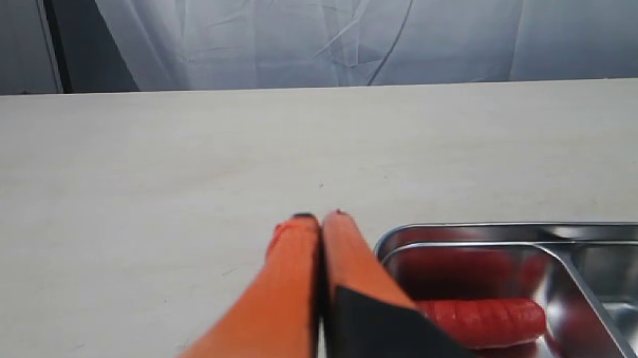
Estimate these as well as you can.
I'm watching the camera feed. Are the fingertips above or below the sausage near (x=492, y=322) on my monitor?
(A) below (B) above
(B)
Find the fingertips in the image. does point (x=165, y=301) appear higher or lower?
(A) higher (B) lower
(B)
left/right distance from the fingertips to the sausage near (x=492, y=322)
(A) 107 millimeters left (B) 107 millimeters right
(B)
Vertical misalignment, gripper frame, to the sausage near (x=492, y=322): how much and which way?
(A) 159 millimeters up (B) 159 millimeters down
(B)
